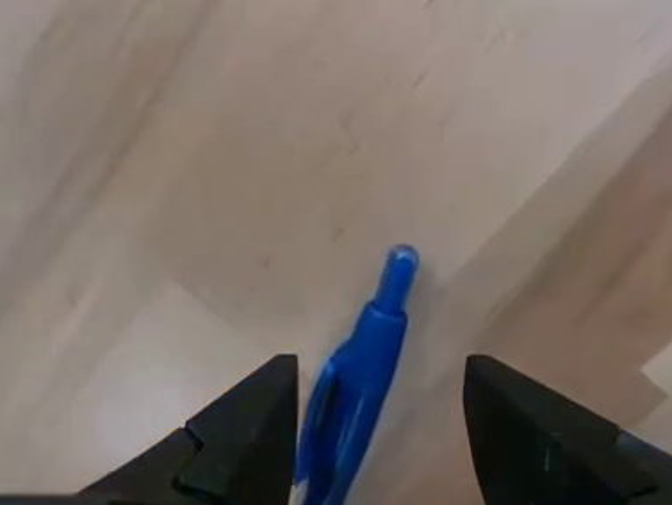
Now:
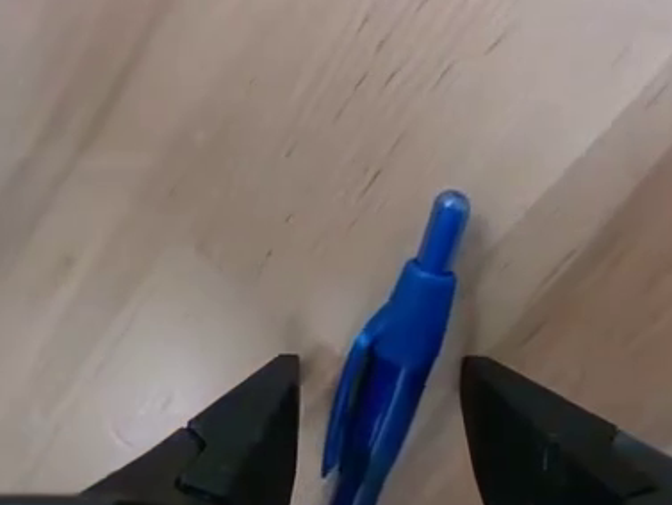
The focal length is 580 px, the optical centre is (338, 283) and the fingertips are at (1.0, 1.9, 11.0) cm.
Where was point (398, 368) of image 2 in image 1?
[359, 393]
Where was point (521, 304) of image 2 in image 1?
[464, 338]
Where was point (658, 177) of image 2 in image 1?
[576, 235]
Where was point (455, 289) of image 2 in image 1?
[407, 326]
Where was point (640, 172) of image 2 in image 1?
[561, 230]
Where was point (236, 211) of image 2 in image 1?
[220, 254]
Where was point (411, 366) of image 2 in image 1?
[370, 391]
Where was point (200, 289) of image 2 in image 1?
[188, 320]
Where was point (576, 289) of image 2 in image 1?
[513, 326]
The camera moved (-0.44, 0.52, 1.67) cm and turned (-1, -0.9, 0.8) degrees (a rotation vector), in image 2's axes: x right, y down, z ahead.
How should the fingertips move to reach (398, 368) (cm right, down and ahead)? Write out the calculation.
Same point in image 1: (359, 393)
Lens distortion: small
Corrected for the turn = (359, 393) rotated by (1, 0.9, -0.8) degrees = (370, 382)
Disparity in x = 370 - 398 = -28 px
Pixels from centre = 370 - 338 = 32 px
Depth = (focal length * move right - pixels from centre * move ahead) / disparity = (580 * (-0.44) - 32 * 1.67) / (-28) = (-255.2 - 53.44) / (-28) = -308.64 / (-28) = 11.0 cm
Right of the camera = (x - centre x) * depth / focal length = (398 - 338) * 11.0 / 580 = 1.1 cm
Down from the camera = (y - centre y) * depth / focal length = (368 - 283) * 11.0 / 580 = 1.6 cm
Offset = (right, down, depth) - fingertips = (1.1, 1.6, 11.0) - (1.0, 1.9, 11.0) = (0.1, -0.3, 0.0) cm
Between the fingers? yes
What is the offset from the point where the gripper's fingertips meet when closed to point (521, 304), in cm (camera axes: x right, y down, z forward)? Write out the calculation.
Same point in image 1: (464, 338)
Lens distortion: small
Corrected for the turn = (464, 338) rotated by (1, 0.9, -0.8) degrees = (474, 326)
Disparity in x = 474 - 521 = -47 px
Pixels from centre = 474 - 338 = 136 px
Depth = (focal length * move right - pixels from centre * move ahead) / disparity = (580 * (-0.44) - 136 * 1.67) / (-47) = (-255.2 - 227.12) / (-47) = -482.32 / (-47) = 10.3 cm
Right of the camera = (x - centre x) * depth / focal length = (521 - 338) * 10.3 / 580 = 3.2 cm
Down from the camera = (y - centre y) * depth / focal length = (304 - 283) * 10.3 / 580 = 0.4 cm
Offset = (right, down, depth) - fingertips = (3.2, 0.4, 10.3) - (1.0, 1.9, 11.0) = (2.2, -1.5, -0.7) cm
Between the fingers? maybe
